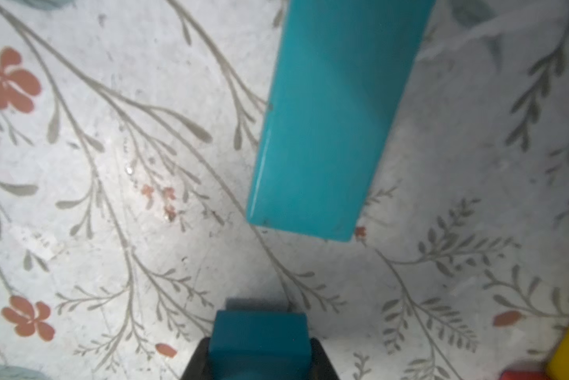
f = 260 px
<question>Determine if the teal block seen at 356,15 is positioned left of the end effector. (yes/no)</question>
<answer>no</answer>
